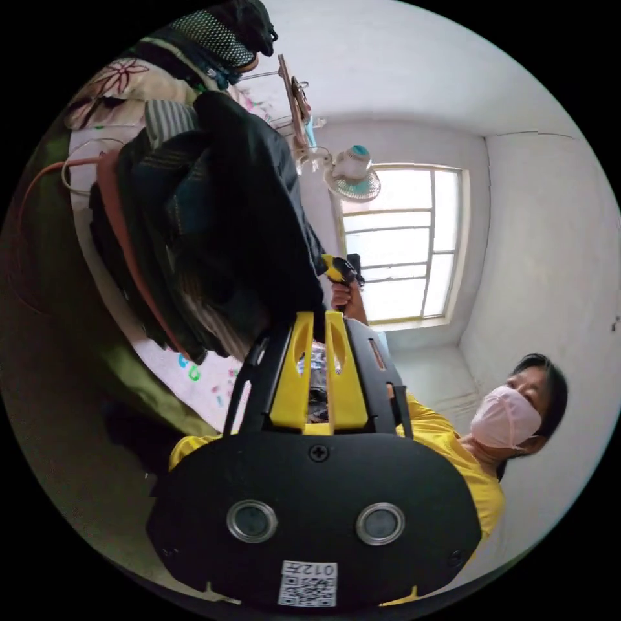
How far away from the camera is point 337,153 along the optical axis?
61.5 centimetres
